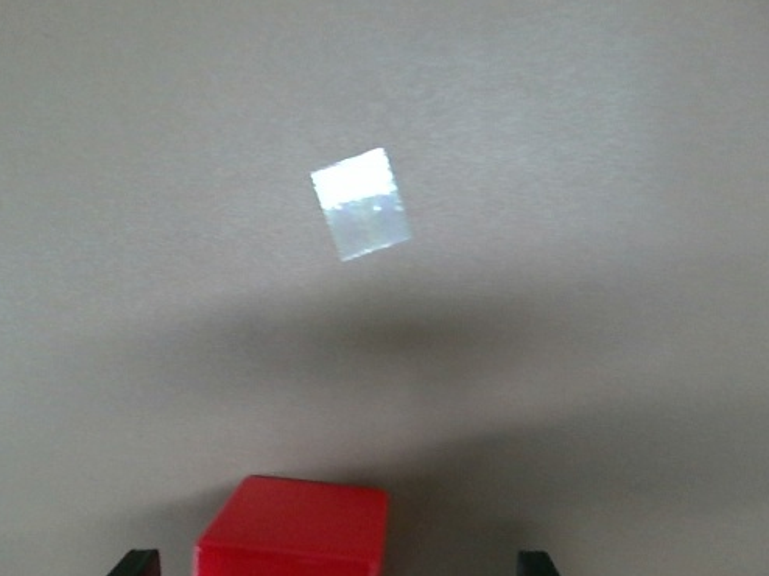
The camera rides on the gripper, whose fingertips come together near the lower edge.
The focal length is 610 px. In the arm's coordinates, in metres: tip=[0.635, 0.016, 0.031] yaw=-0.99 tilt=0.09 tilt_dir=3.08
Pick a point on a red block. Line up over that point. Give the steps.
Red block: pixel (288, 556)
Spot straight below the gripper: (340, 564)
Error right in the image ~ -0.013 m
Error up in the image ~ 0.004 m
Image right, in the arm's axes = (cos(yaw), sin(yaw)) = (cos(-0.99), sin(-0.99)) = (0.549, -0.836)
Image up, in the arm's axes = (-sin(yaw), cos(yaw)) = (0.836, 0.549)
Move = error right * image right + error up * image up = -0.013 * (0.549, -0.836) + 0.004 * (0.836, 0.549) = (-0.004, 0.013) m
Goal = tip + move = (0.635, 0.016) + (-0.004, 0.013) = (0.631, 0.029) m
Distance to move = sqrt((-0.004)**2 + 0.013**2) = 0.014 m
Lined up before the move (within 0.02 m)? 0.014 < 0.02, so yes
